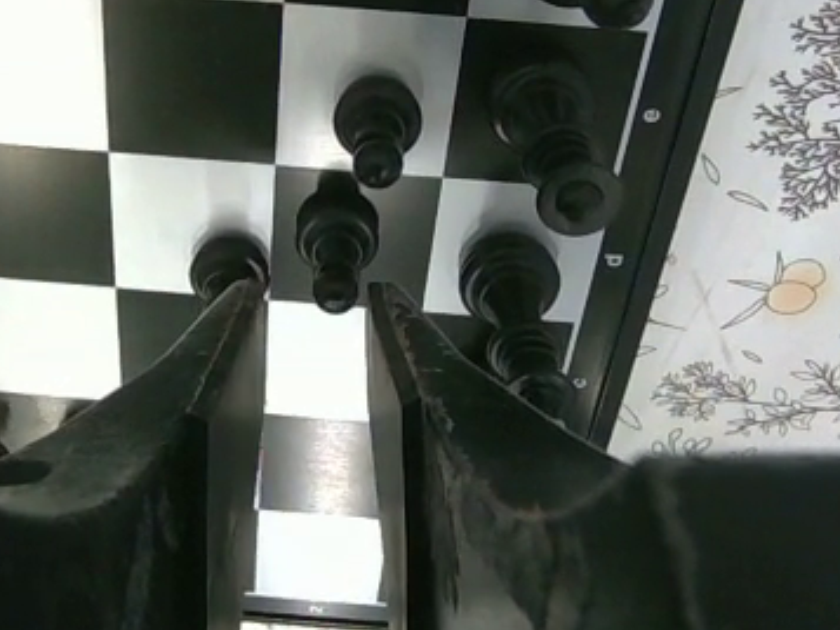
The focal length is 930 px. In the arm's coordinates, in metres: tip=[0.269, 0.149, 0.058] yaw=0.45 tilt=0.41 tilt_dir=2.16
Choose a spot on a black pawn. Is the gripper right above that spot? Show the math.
Black pawn: pixel (375, 121)
Spot straight below the gripper: (319, 229)
Gap right in the picture ≈ 0.010 m
Gap up in the picture ≈ 0.023 m
Picture right, in the arm's axes = (cos(yaw), sin(yaw)) = (cos(0.45), sin(0.45)) = (0.900, 0.435)
Picture up, in the arm's axes = (-sin(yaw), cos(yaw)) = (-0.435, 0.900)
Move = gap right * picture right + gap up * picture up = 0.010 * (0.900, 0.435) + 0.023 * (-0.435, 0.900) = (-0.001, 0.025) m
New position = tip + move = (0.269, 0.149) + (-0.001, 0.025) = (0.268, 0.174) m
Distance to move = sqrt((-0.001)^2 + 0.025^2) = 0.025 m
Lined up (within 0.02 m)? 0.025 >= 0.02, so no
